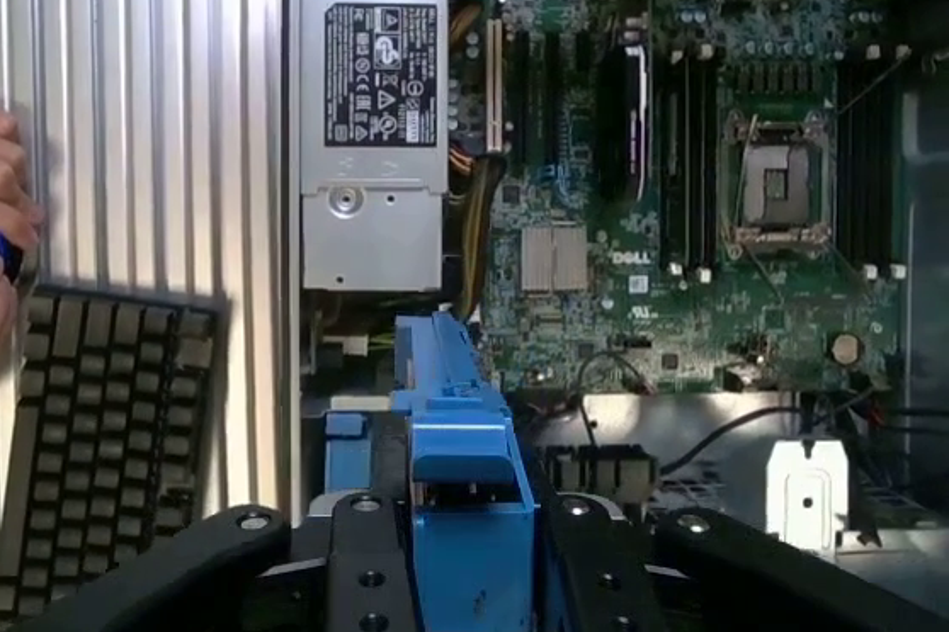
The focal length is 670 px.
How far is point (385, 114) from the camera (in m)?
0.301
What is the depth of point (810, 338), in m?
0.463
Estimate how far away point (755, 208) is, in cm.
45.5
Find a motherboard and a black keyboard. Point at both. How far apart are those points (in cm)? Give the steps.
Motherboard: at (694, 116), depth ≈ 44.6 cm
Black keyboard: at (116, 379), depth ≈ 43.6 cm
Offset across the image ≈ 42.0 cm
Depth offset = 44.6 − 43.6 = 1.0 cm
Total distance = √(offset across the image² + depth offset²) = √(42.0² + 1.0²) = 42.0 cm
